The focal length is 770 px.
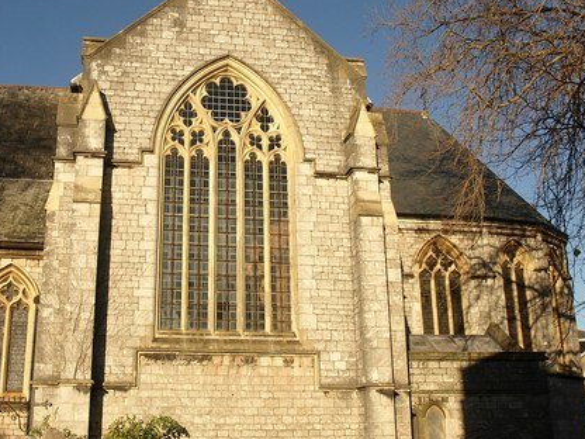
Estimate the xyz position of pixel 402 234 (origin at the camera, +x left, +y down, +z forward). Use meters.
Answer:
(-3.25, 0.44, 22.95)

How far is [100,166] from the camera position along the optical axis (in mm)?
16601

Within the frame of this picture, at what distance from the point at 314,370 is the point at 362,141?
5.48m

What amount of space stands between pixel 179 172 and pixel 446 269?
30.4 ft

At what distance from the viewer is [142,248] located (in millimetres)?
16939

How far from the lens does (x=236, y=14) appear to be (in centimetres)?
1922

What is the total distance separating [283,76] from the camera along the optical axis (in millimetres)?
18964

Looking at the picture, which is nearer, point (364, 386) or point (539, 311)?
point (364, 386)

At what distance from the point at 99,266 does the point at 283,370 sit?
4.60 metres

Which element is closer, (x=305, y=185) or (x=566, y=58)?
(x=566, y=58)

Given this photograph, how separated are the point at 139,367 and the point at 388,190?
7358mm

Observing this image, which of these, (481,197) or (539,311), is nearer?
(481,197)

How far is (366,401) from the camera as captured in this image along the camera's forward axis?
16578 millimetres

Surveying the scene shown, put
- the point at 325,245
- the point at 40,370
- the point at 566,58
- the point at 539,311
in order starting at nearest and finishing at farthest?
the point at 566,58, the point at 40,370, the point at 325,245, the point at 539,311

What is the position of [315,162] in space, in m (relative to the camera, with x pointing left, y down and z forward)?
(-0.55, -1.36, 18.48)

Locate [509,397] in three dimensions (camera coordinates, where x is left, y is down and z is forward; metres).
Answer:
(-5.34, 4.38, 19.26)

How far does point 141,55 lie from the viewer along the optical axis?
716 inches

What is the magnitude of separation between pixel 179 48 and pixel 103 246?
17.2 ft

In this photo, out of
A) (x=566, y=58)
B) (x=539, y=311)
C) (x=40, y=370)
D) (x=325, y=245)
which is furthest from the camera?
(x=539, y=311)

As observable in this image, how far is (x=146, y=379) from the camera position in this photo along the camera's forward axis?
1606 cm

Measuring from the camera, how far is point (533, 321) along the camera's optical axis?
2343 centimetres

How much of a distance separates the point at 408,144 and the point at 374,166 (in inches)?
355

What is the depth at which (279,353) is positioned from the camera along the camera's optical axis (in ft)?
55.4
